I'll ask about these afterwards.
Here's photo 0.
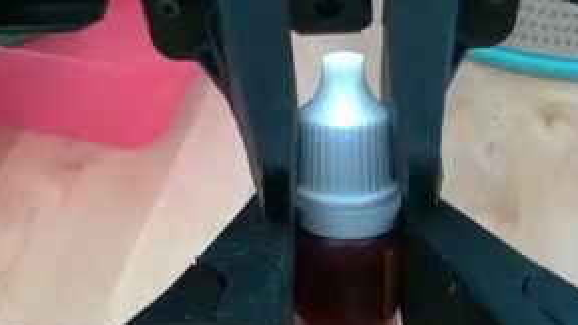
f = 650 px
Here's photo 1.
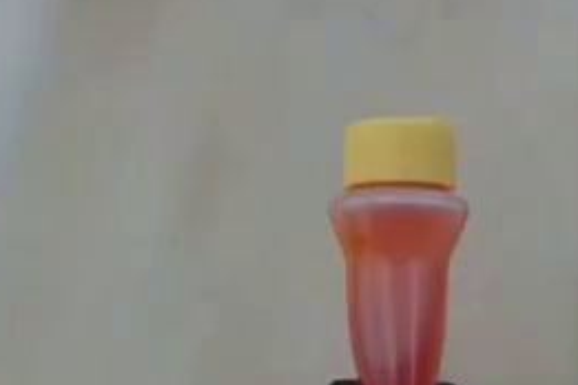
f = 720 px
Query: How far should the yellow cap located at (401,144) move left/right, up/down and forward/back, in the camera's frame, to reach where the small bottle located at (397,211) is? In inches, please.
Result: Left 0.0 inches, then down 0.4 inches, then back 0.1 inches.
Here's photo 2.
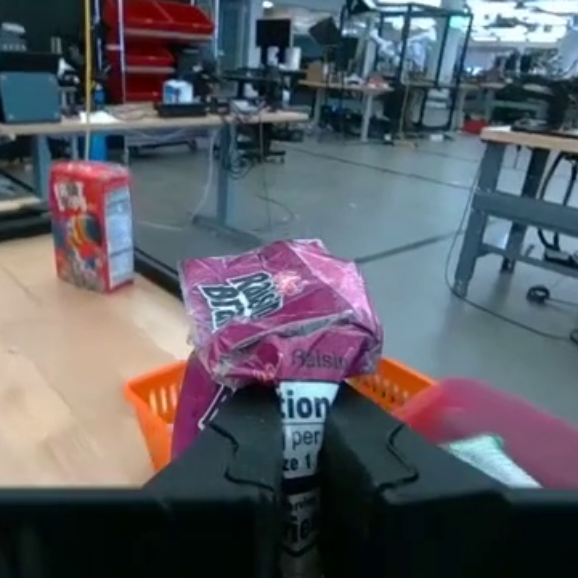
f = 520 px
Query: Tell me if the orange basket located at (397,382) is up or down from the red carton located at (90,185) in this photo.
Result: Down.
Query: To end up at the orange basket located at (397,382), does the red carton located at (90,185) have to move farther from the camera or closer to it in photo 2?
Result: Closer.
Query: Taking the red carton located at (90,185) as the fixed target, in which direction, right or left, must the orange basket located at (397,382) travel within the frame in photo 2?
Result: Left.
